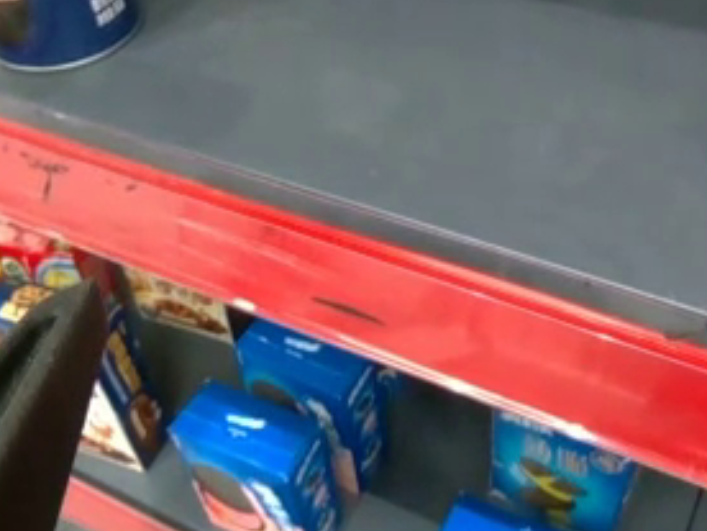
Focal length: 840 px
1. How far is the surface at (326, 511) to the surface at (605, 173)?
Roughly 41 centimeters in a straight line.
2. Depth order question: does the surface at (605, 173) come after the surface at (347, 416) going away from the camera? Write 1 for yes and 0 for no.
0
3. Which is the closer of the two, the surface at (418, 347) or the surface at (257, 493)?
The surface at (418, 347), by the look of it.
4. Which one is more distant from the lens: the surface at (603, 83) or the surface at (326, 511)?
That would be the surface at (326, 511).
